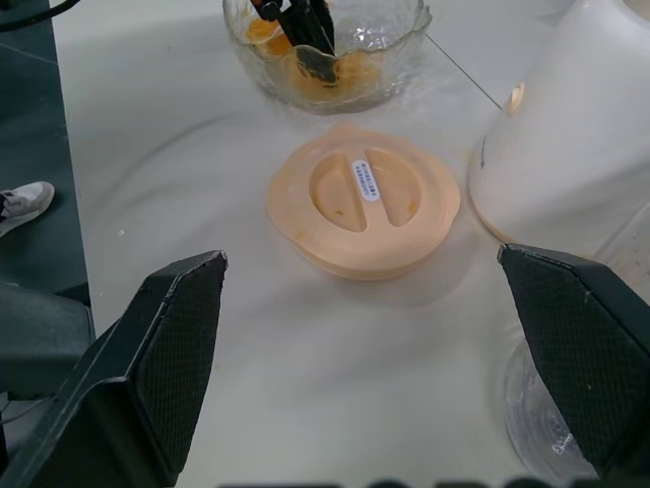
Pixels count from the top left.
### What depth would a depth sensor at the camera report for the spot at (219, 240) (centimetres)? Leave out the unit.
28.5

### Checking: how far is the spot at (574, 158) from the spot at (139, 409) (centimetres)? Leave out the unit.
25.4

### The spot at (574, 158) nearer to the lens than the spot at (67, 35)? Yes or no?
yes

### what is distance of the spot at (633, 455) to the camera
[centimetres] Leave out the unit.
6.3

